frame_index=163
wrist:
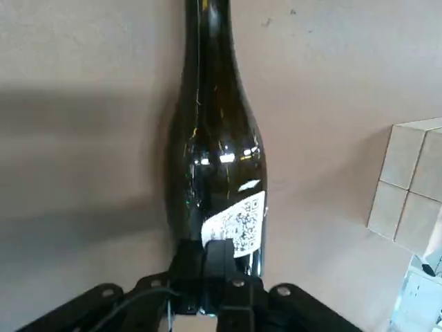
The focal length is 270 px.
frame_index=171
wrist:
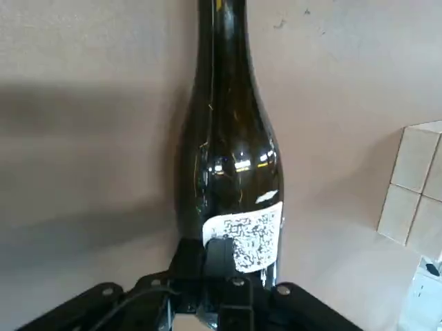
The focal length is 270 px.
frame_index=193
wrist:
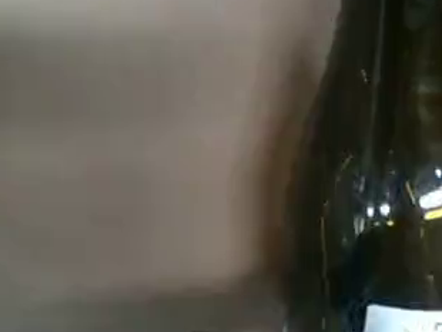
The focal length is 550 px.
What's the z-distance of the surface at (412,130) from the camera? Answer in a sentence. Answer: From where the picture was taken, the surface at (412,130) is about 5.9 inches away.
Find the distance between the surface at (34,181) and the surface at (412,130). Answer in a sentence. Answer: A straight line from the surface at (34,181) to the surface at (412,130) would be 4.6 inches long.
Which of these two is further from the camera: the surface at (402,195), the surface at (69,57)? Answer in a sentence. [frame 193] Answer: Measured from the camera, the farther of the surface at (402,195) and the surface at (69,57) is the surface at (69,57).
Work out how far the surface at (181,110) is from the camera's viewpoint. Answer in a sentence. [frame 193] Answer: The range from the camera to the surface at (181,110) is 7.6 inches.
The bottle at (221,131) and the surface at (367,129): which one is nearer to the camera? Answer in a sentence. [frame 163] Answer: Comparing the bottle at (221,131) and the surface at (367,129), the smaller distance from the camera belongs to the bottle at (221,131).
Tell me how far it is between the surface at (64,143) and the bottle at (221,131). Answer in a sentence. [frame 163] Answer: As the crow flies, the surface at (64,143) to the bottle at (221,131) is 4.5 inches.
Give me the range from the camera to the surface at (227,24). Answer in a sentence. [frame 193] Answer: The camera depth at the surface at (227,24) is 7.5 inches.
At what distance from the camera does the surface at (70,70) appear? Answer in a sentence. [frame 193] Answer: Measured from the camera, the surface at (70,70) is 7.0 inches away.
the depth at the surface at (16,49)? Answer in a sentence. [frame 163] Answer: The estimated depth of the surface at (16,49) from the camera is 6.4 inches.
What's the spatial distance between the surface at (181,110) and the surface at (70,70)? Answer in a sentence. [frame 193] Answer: The direct distance between the surface at (181,110) and the surface at (70,70) works out to 1.5 inches.
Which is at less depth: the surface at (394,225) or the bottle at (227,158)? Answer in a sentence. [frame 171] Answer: Of the surface at (394,225) and the bottle at (227,158), the one in front from the camera's view is the bottle at (227,158).
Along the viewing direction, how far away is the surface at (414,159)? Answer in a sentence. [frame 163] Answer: Measured from the camera, the surface at (414,159) is 16.3 inches away.
